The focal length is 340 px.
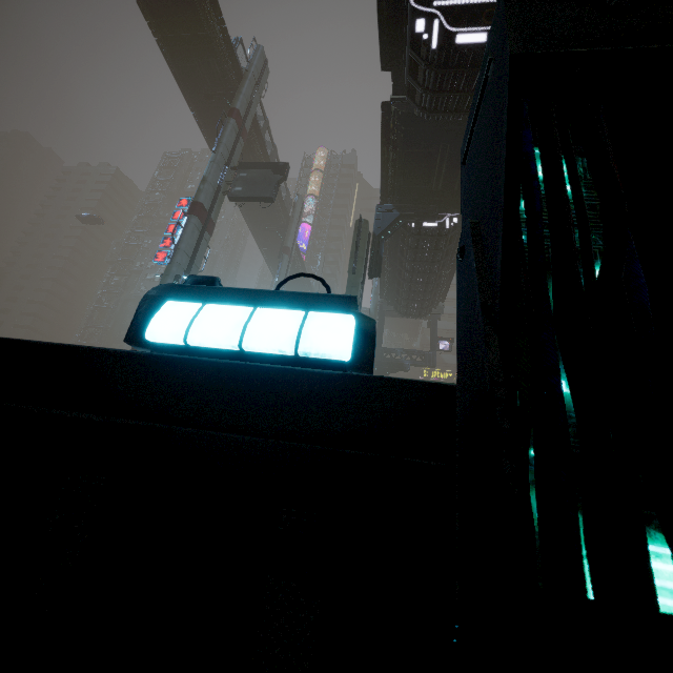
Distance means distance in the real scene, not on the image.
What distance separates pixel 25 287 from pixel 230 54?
8155 centimetres

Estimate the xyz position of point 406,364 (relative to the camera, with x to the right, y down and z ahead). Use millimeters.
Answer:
(6734, 2684, 32406)

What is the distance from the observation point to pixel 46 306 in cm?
7644

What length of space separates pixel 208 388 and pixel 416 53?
13.2 m

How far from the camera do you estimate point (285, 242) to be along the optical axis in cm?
3872

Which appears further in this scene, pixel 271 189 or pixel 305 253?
pixel 305 253

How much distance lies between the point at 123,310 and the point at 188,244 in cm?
6159

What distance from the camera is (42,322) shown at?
7450 centimetres

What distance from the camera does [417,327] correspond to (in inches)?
2109

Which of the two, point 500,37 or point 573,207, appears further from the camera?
point 573,207

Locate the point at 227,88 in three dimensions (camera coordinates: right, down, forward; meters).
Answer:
(-8.72, -19.84, 26.95)

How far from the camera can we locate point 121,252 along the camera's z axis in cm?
7425

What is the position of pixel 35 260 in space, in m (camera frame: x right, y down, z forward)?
(-71.23, -18.03, 79.56)

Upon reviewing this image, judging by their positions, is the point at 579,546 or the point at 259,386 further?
the point at 259,386

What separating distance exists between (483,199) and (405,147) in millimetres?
18331

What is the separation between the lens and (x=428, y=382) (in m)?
1.52

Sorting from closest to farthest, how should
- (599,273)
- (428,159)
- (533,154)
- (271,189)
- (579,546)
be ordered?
(579,546)
(599,273)
(533,154)
(428,159)
(271,189)

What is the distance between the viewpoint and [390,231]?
19.3m

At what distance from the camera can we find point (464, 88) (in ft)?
38.4

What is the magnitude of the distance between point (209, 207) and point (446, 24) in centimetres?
1668

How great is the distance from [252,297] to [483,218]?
1.21 metres

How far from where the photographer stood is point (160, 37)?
2461cm

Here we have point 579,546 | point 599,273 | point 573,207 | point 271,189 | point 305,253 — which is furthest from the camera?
point 305,253
